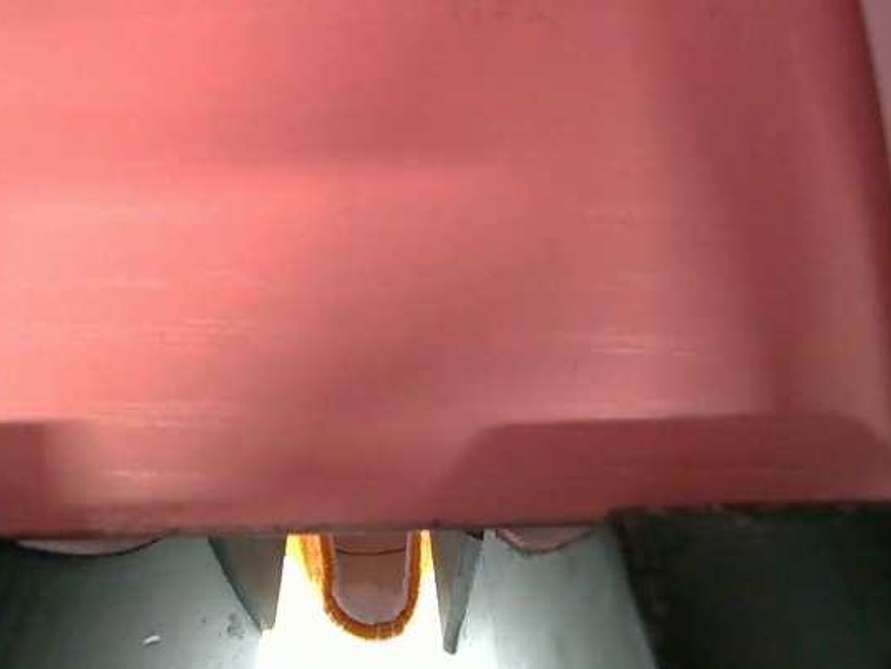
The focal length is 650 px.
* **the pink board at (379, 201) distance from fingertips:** 95 mm
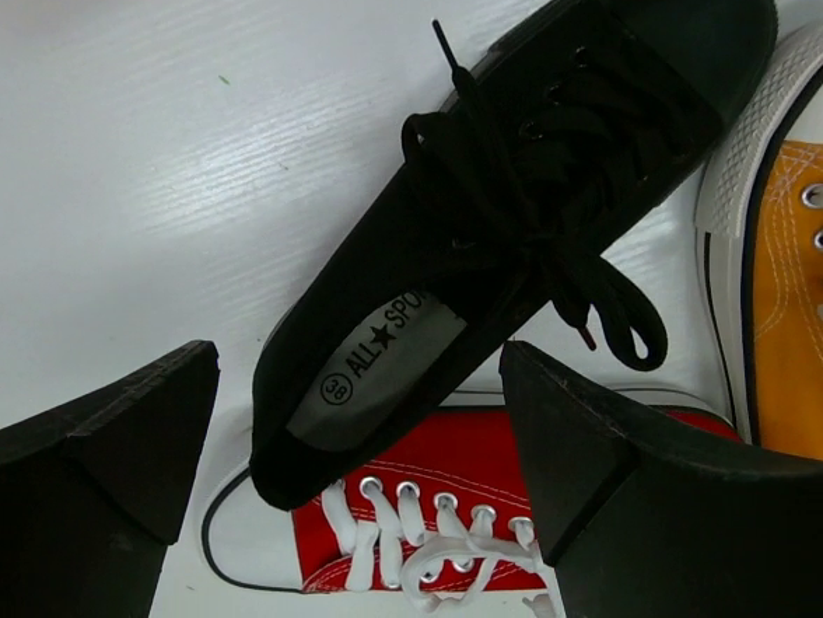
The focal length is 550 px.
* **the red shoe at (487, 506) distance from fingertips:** 109 mm
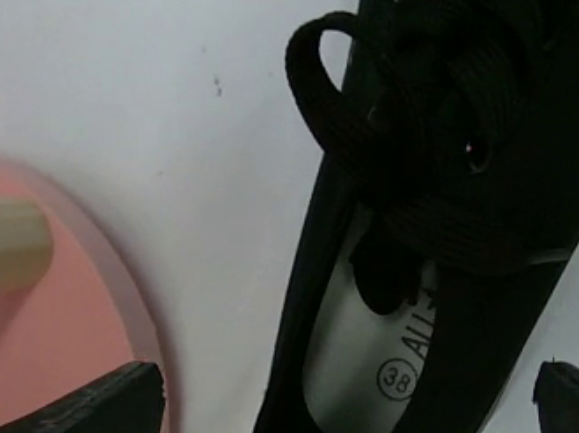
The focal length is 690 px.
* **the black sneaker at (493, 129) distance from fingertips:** 59 mm
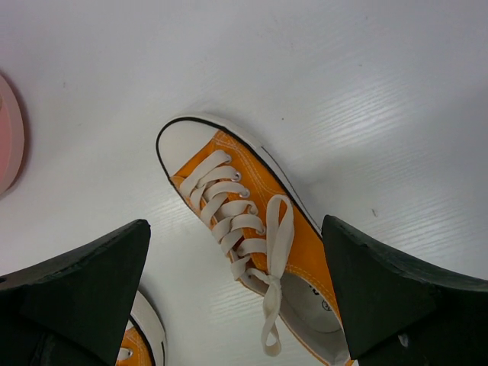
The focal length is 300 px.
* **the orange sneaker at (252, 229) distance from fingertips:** 86 mm
